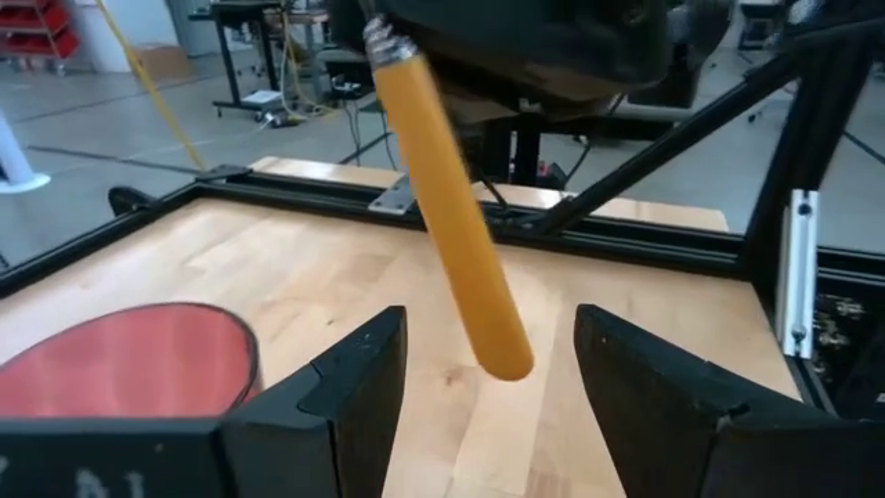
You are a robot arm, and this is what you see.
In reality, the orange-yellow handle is 0.014 meters wide.
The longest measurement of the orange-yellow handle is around 0.087 meters.
